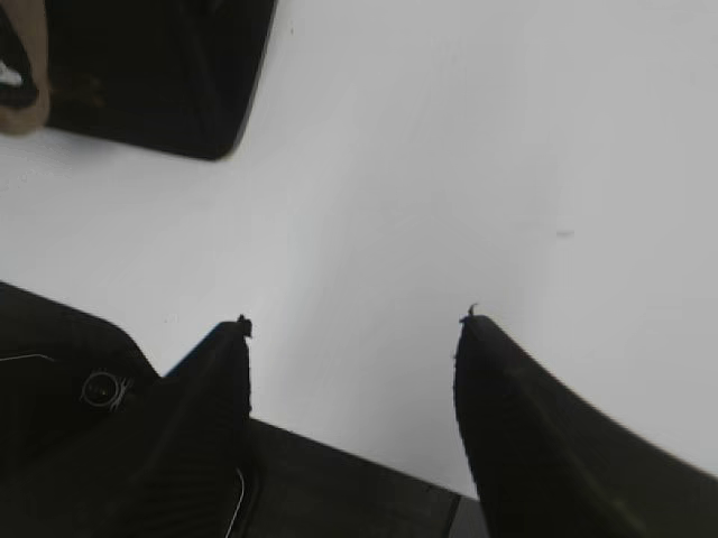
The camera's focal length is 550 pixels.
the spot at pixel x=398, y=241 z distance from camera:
375 millimeters
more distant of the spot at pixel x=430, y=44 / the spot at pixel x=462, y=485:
the spot at pixel x=430, y=44
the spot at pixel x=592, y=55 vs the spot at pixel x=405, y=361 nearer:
the spot at pixel x=405, y=361
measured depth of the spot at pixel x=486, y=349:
101 millimeters
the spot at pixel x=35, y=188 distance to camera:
365 millimeters
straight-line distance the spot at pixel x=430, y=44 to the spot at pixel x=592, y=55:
123 millimeters
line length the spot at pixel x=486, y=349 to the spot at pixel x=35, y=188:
359 millimeters
